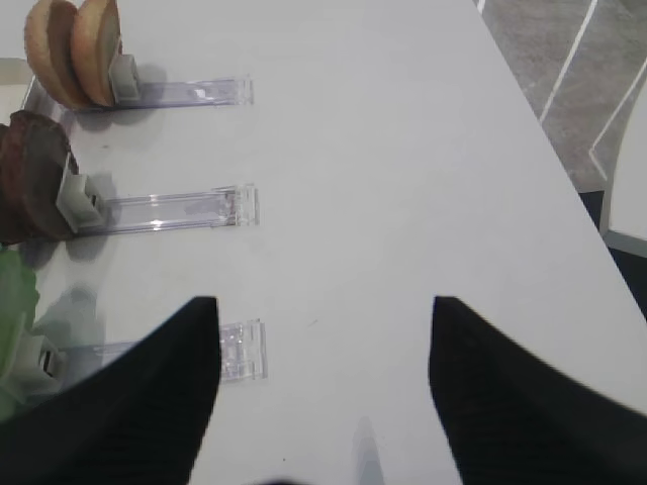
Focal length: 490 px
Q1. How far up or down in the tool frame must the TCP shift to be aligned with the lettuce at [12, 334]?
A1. Move the gripper 0.066 m down.

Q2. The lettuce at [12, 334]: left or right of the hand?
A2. Left, I think.

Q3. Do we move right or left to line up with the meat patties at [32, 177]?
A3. Confirmed: left.

